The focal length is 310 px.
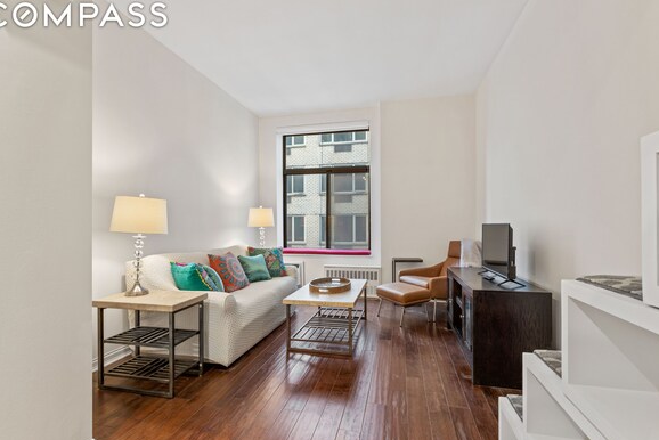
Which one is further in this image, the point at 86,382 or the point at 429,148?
the point at 429,148

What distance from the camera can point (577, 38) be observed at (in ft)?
6.09

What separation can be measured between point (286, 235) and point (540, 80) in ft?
13.5

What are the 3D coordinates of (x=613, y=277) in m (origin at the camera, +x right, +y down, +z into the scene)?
(0.91, 0.18, 1.01)

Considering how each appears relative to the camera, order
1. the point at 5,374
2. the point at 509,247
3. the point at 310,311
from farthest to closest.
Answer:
the point at 310,311 > the point at 509,247 > the point at 5,374

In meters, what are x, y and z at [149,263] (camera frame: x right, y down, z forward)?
(-1.49, 0.37, 2.59)

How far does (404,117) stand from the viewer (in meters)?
4.69

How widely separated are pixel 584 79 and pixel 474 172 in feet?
8.94

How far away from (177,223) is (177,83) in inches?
58.9

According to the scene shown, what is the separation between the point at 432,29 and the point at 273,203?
3344 mm

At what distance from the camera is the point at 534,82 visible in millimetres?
2482

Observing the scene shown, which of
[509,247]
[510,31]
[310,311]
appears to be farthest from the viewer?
[310,311]

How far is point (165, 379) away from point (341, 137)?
13.8ft

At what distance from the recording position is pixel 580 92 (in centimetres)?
184

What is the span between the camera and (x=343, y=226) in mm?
5294

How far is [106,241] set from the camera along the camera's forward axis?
2.50 m

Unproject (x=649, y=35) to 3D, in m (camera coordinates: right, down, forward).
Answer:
(1.32, -0.76, 1.32)

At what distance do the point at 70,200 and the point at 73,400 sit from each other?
0.95 metres

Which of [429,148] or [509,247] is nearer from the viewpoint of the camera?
[509,247]

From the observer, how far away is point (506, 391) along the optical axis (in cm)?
215

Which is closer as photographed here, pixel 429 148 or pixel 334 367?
pixel 334 367

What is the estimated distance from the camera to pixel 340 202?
530 cm

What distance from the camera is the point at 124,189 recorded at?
271 centimetres
